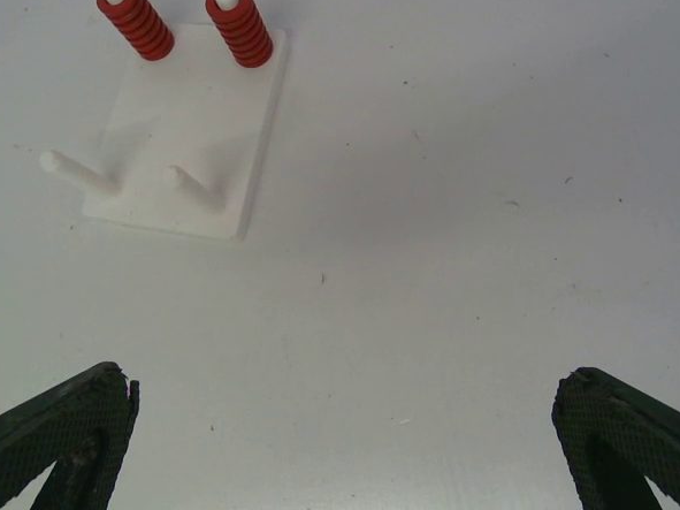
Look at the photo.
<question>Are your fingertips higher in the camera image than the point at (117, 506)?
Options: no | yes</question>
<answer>yes</answer>
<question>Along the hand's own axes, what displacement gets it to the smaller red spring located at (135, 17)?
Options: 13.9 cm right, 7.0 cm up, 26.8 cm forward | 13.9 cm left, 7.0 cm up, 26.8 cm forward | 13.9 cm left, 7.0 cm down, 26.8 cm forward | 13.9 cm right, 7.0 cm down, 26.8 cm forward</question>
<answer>13.9 cm left, 7.0 cm up, 26.8 cm forward</answer>
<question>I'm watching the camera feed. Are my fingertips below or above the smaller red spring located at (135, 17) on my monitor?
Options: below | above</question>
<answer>below</answer>
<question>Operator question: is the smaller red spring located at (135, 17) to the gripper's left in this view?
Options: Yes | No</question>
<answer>Yes</answer>
